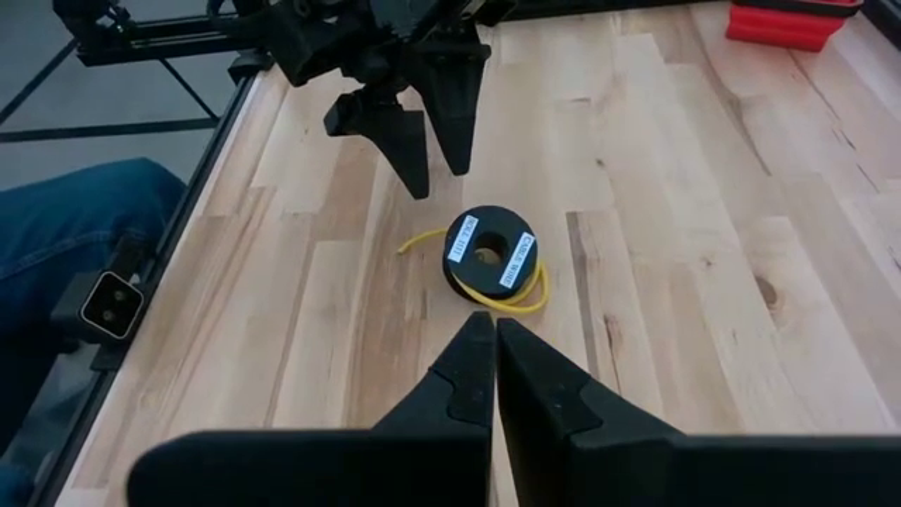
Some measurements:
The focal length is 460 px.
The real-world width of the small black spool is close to 6.8 centimeters.
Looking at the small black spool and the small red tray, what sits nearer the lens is the small black spool.
